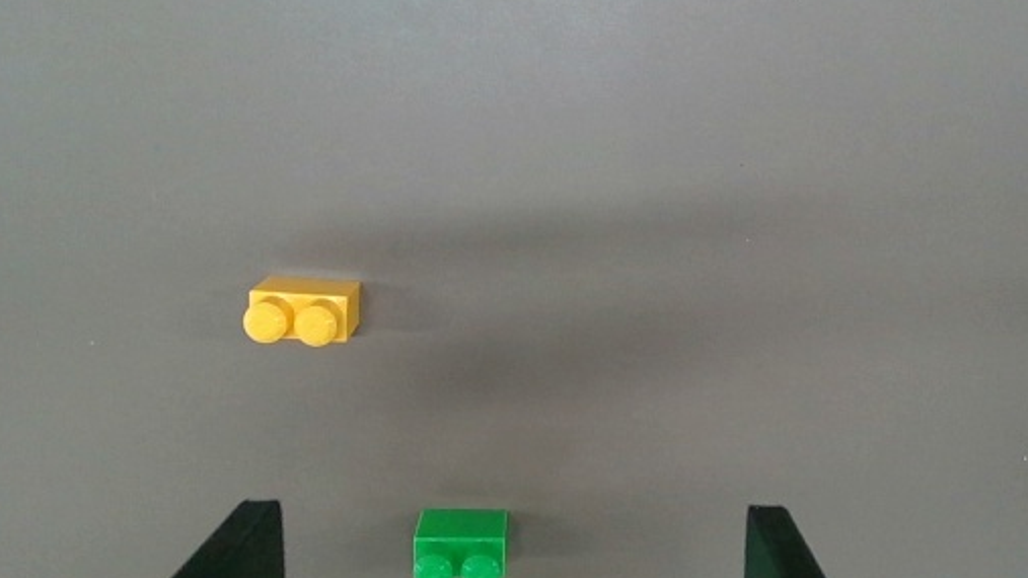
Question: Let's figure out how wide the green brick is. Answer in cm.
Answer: 6.2

